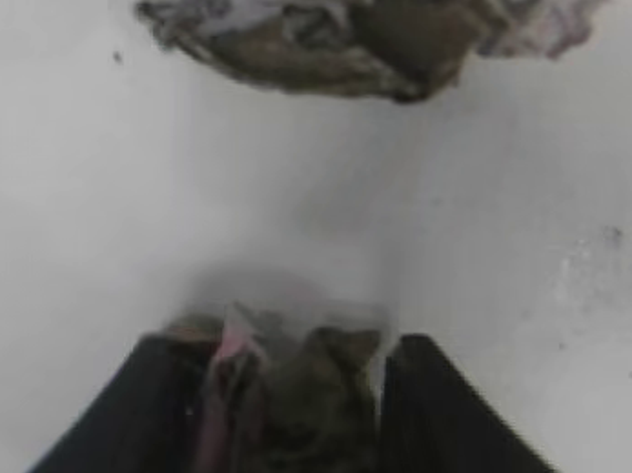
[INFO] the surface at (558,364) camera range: 13.1 cm
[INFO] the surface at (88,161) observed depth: 11.7 cm
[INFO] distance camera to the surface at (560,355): 13.0 cm
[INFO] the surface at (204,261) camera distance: 12.3 cm
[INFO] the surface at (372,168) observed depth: 11.9 cm
